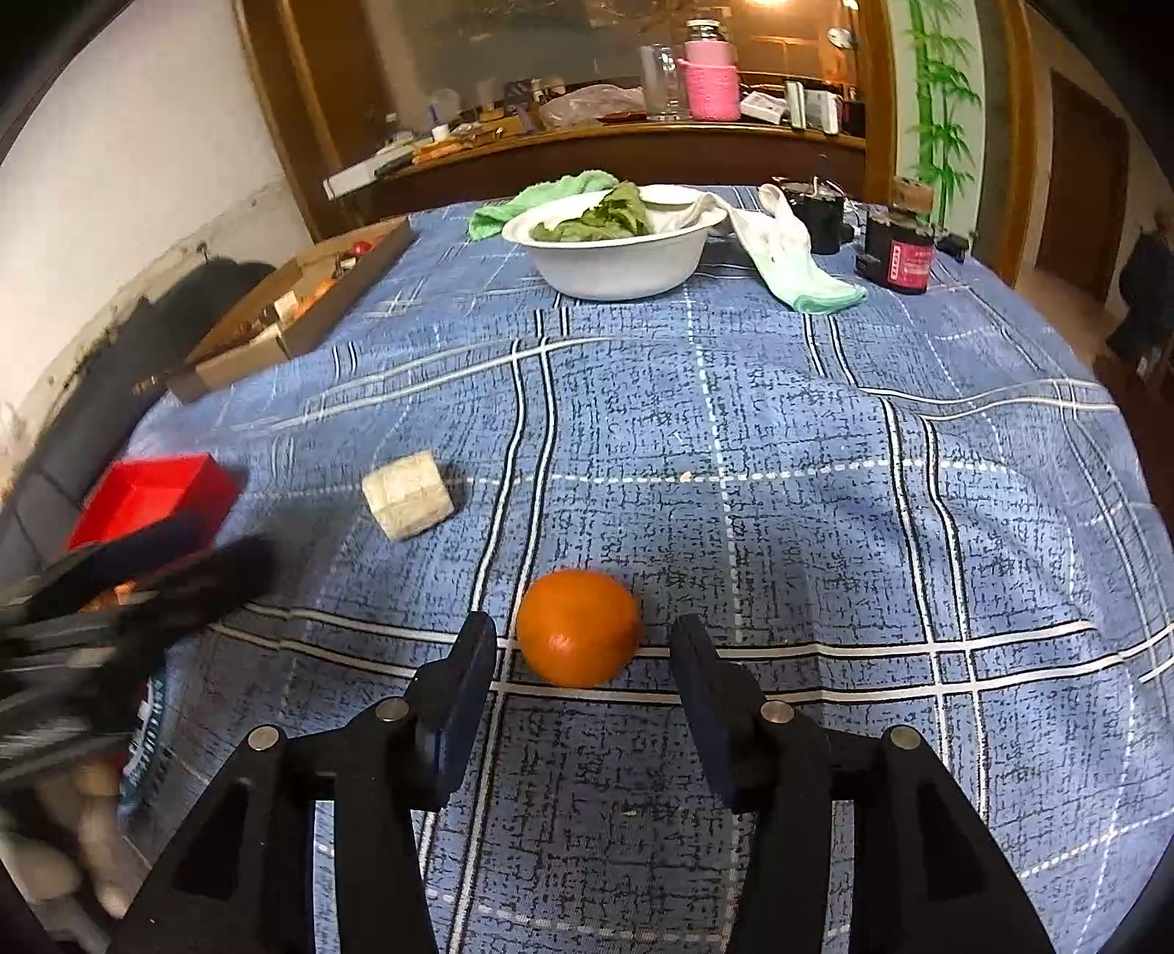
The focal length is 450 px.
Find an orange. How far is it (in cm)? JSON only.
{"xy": [579, 635], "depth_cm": 11.2}
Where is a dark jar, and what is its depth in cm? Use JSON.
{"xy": [899, 253], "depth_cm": 22.6}
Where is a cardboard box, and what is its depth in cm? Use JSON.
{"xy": [293, 315], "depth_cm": 32.8}
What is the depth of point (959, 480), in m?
0.120
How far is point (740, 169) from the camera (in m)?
0.509
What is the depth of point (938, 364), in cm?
18.9
